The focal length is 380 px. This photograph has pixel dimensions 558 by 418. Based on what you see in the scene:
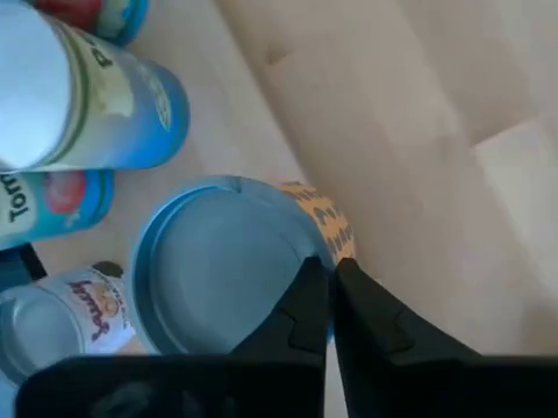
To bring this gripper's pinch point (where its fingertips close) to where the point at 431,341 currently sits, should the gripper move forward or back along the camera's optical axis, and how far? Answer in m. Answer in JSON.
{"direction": "back", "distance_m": 0.050}

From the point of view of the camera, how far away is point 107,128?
16.7 cm

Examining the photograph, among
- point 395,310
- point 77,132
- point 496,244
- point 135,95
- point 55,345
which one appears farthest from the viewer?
point 496,244

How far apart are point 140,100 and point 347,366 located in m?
0.158

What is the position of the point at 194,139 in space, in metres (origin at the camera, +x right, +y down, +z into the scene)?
(-0.052, -0.043, 0.239)

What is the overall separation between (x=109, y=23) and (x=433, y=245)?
0.242 m

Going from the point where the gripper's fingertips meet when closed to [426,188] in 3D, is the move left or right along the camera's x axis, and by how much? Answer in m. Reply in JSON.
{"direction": "right", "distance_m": 0.084}

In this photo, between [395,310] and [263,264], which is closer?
[395,310]

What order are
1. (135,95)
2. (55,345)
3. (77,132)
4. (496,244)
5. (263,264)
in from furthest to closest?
1. (496,244)
2. (55,345)
3. (135,95)
4. (77,132)
5. (263,264)

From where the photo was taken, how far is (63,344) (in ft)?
0.708

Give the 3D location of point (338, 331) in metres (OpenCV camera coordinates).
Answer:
(0.015, 0.030, 0.091)

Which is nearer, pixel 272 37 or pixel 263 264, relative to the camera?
pixel 263 264

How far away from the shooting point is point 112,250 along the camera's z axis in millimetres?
266

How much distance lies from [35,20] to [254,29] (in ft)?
0.505

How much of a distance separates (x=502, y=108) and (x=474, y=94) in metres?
0.020

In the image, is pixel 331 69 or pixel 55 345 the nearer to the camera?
pixel 55 345

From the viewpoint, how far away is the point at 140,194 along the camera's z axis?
0.834ft

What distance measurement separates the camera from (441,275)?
25.7 cm

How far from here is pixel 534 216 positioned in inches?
9.37

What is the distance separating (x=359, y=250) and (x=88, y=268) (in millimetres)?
184

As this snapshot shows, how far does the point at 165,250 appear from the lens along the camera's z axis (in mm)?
125

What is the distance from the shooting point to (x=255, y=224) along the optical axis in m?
0.117

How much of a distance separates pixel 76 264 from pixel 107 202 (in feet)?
0.184

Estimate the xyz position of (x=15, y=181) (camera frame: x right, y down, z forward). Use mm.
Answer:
(-127, -13, 187)

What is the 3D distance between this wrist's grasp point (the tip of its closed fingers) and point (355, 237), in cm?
16.4

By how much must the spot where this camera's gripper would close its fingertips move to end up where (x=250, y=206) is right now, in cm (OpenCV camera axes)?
(-2.5, -1.9, 0.9)

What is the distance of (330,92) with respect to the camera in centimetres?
25.8
